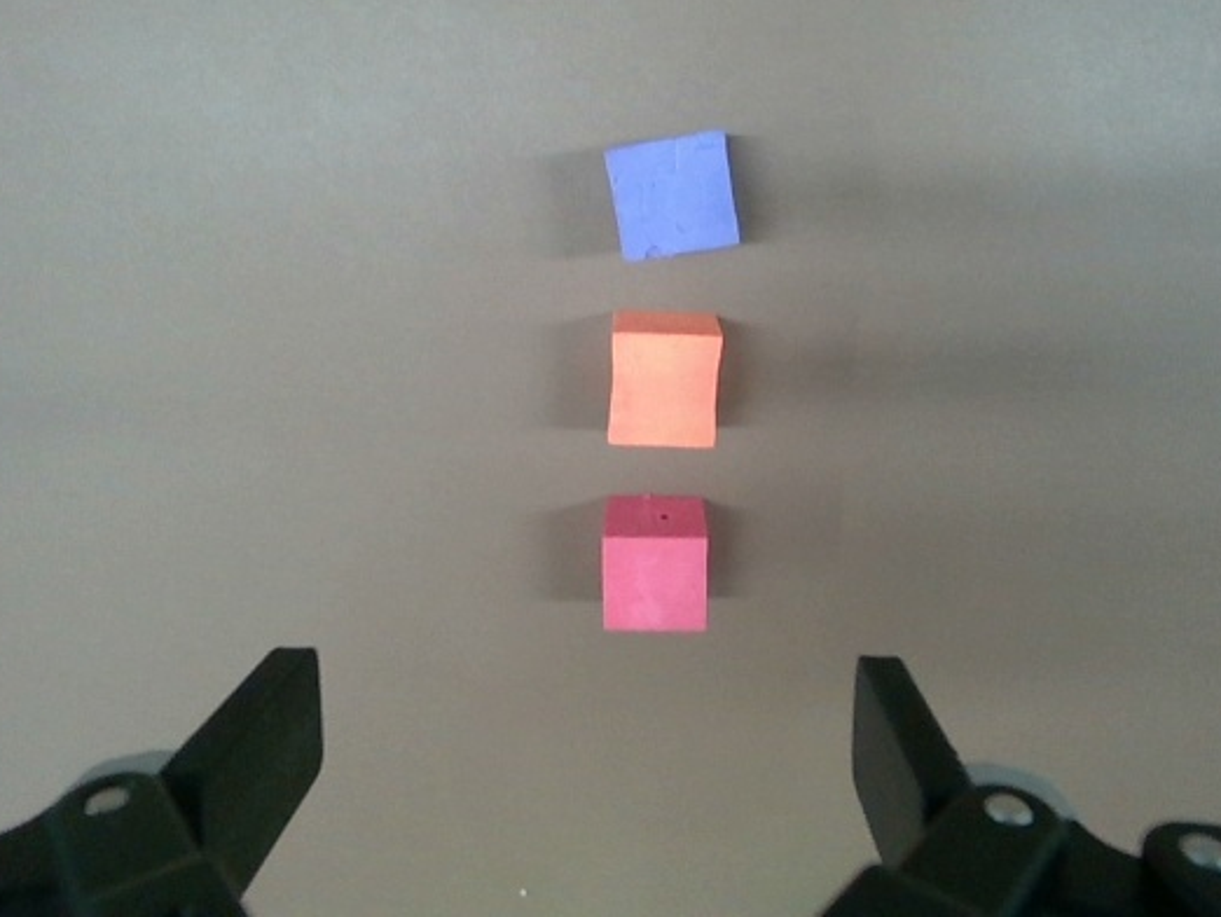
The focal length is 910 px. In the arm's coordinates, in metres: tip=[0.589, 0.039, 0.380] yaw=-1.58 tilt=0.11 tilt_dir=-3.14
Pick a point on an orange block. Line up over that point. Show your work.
Orange block: pixel (667, 354)
Going straight down, the gripper lands at: (625, 358)
Error right in the picture ~ 0.023 m
Error up in the picture ~ 0.002 m
Picture right, in the arm's axes = (cos(yaw), sin(yaw)) = (cos(-1.58), sin(-1.58)) = (-0.009, -1.000)
Picture up, in the arm's axes = (-sin(yaw), cos(yaw)) = (1.000, -0.009)
Move = error right * picture right + error up * picture up = 0.023 * (-0.009, -1.000) + 0.002 * (1.000, -0.009) = (0.002, -0.023) m
Target = tip + move = (0.589, 0.039) + (0.002, -0.023) = (0.591, 0.016) m
Length of the move = sqrt(0.002**2 + (-0.023)**2) = 0.023 m
Already lined up (within 0.02 m)? 0.023 >= 0.02, so no
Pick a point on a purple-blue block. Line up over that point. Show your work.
Purple-blue block: pixel (672, 185)
Going straight down, the gripper lands at: (625, 358)
Error right in the picture ~ 0.027 m
Error up in the picture ~ 0.090 m
Picture right, in the arm's axes = (cos(yaw), sin(yaw)) = (cos(-1.58), sin(-1.58)) = (-0.009, -1.000)
Picture up, in the arm's axes = (-sin(yaw), cos(yaw)) = (1.000, -0.009)
Move = error right * picture right + error up * picture up = 0.027 * (-0.009, -1.000) + 0.090 * (1.000, -0.009) = (0.090, -0.028) m
Target = tip + move = (0.589, 0.039) + (0.090, -0.028) = (0.679, 0.011) m
Length of the move = sqrt(0.090**2 + (-0.028)**2) = 0.094 m
Already lined up (within 0.02 m)? 0.094 >= 0.02, so no
